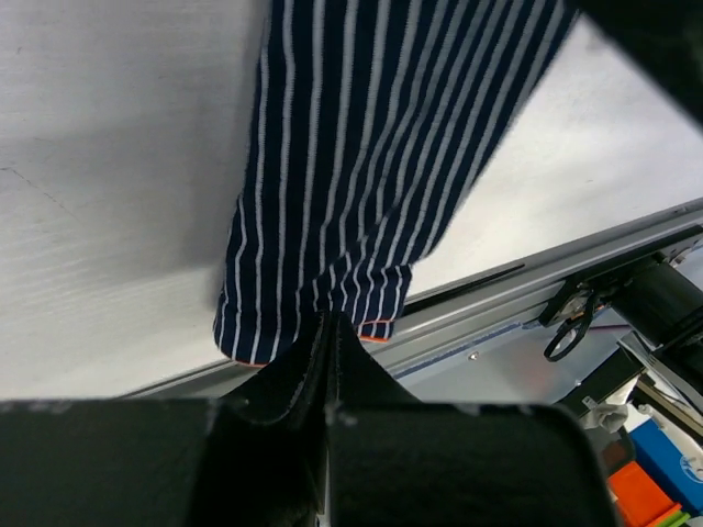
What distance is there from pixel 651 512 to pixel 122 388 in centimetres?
274.8

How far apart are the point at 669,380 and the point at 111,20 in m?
0.433

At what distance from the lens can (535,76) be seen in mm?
122

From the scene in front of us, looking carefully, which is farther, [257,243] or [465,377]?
[465,377]

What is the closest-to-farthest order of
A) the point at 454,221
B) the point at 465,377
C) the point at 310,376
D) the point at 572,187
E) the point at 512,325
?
the point at 310,376 < the point at 454,221 < the point at 572,187 < the point at 512,325 < the point at 465,377

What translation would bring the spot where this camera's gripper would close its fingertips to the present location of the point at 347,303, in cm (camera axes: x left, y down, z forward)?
(-0.4, -0.4, 1.4)

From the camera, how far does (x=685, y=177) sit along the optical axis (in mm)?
306

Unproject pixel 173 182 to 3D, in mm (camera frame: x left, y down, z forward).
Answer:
(49, -24, 120)

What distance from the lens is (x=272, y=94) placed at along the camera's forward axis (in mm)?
110

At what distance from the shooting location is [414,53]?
109 millimetres

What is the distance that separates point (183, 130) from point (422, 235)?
0.086 metres

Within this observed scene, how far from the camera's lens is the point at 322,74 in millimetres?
106

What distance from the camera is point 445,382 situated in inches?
15.42

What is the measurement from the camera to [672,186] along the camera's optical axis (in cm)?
30.7

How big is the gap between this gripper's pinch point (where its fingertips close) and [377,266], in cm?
2.6

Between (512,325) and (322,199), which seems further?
(512,325)

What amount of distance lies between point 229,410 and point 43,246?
10.8 cm

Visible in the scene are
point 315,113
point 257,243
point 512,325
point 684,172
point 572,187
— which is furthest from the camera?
point 512,325

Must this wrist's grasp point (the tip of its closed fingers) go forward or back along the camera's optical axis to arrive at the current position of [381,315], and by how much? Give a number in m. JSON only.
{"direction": "forward", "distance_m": 0.028}

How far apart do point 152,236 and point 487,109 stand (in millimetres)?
107

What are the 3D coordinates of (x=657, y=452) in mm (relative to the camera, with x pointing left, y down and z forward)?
(-1586, 949, 2195)

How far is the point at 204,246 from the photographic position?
143 millimetres

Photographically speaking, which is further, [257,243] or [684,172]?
[684,172]

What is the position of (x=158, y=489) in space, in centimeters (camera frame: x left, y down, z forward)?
(1.3, 1.5, 3.0)

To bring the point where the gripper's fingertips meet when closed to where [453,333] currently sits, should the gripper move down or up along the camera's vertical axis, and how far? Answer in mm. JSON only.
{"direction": "down", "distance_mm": 30}

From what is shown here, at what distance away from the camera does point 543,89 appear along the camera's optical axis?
0.166 metres

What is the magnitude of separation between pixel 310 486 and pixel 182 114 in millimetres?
91
